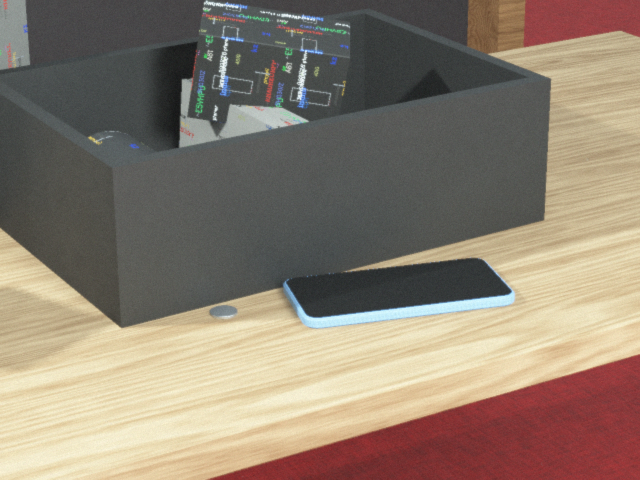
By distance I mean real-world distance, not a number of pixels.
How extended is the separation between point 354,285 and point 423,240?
0.100m

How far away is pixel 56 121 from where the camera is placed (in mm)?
1228

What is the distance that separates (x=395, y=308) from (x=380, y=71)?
37.4 cm

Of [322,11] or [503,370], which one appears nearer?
[503,370]

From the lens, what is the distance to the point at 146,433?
1.040 m

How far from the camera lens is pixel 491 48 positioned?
261.9 cm

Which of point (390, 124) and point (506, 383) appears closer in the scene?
point (506, 383)

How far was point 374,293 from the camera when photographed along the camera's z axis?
121.3 cm

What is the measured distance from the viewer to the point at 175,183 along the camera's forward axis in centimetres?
116.5

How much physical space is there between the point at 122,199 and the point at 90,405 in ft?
0.500

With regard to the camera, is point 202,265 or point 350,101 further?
point 350,101

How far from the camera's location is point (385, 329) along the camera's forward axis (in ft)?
3.860

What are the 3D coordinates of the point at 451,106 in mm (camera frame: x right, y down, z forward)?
(100, -101, 1275)

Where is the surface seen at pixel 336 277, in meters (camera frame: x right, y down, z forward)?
(0.012, 0.028, 1.240)

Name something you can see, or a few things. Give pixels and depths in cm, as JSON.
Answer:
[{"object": "box", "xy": [268, 62], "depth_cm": 132.8}]

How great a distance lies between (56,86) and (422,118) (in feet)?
1.023

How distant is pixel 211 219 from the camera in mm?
1191

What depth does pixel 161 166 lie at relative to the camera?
1155mm
